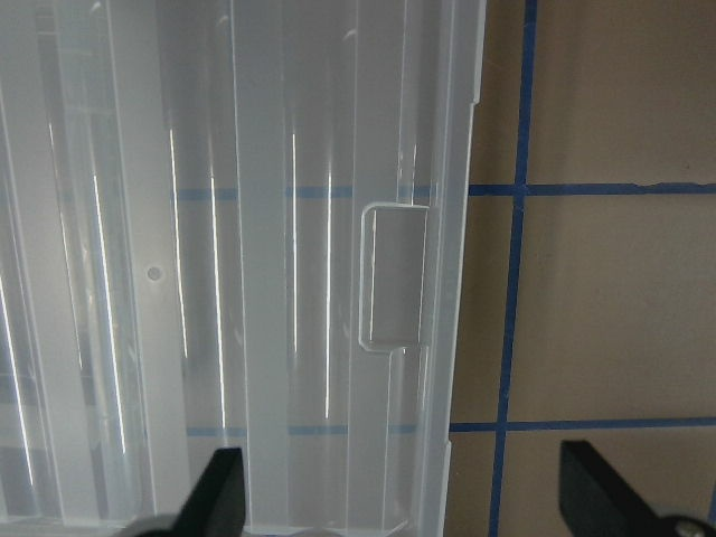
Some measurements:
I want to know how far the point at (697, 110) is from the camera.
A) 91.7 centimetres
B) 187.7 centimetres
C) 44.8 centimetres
C
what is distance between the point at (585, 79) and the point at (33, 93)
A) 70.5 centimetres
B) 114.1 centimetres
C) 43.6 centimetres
C
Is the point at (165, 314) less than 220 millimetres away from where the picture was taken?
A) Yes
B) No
B
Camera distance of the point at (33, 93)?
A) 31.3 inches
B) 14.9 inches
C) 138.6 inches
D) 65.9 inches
B
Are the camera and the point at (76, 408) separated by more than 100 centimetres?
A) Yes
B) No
B
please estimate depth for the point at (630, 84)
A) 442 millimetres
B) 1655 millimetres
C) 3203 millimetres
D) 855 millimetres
A
